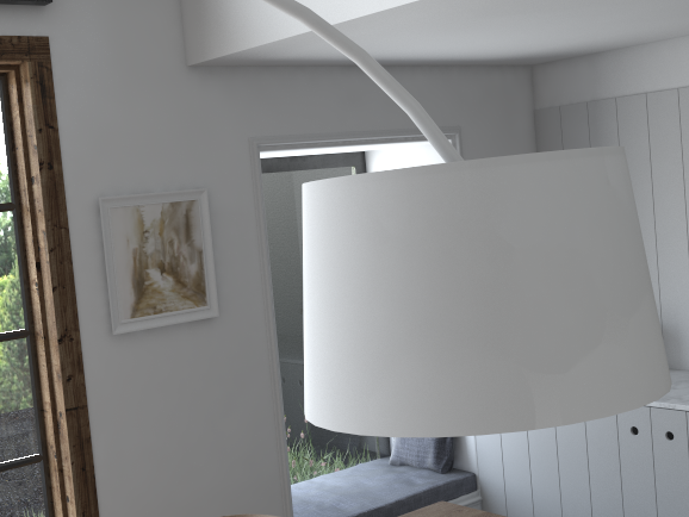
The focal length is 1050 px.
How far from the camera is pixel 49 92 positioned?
11.3 ft

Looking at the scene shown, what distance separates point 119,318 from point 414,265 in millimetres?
2605

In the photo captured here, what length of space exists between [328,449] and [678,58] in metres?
2.33

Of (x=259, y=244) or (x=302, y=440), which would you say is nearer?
(x=259, y=244)

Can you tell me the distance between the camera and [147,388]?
3.68 metres

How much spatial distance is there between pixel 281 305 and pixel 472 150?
1.11 m

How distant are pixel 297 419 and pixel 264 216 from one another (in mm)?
1240

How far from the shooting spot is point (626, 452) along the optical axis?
13.6ft

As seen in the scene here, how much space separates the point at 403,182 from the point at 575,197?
19 centimetres

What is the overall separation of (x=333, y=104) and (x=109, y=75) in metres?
0.99

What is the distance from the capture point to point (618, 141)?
468 cm

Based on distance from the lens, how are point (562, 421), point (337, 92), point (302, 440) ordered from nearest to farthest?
1. point (562, 421)
2. point (337, 92)
3. point (302, 440)

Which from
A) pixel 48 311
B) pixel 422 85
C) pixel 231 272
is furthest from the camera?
pixel 422 85

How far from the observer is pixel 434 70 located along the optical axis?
460cm

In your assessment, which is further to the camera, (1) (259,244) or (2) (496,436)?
(2) (496,436)

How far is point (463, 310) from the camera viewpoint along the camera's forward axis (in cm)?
112

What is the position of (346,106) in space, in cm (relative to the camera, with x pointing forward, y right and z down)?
(427, 0, -62)

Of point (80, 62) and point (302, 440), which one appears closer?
point (80, 62)

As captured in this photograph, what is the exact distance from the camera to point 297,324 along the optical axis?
4.86m

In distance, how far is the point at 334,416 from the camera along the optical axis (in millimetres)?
1204

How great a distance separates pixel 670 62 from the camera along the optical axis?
4.46 metres

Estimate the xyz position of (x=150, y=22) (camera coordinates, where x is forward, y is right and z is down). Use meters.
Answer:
(3.70, -0.69, -0.83)

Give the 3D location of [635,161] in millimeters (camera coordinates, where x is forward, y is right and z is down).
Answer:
(4624, 1262, -422)
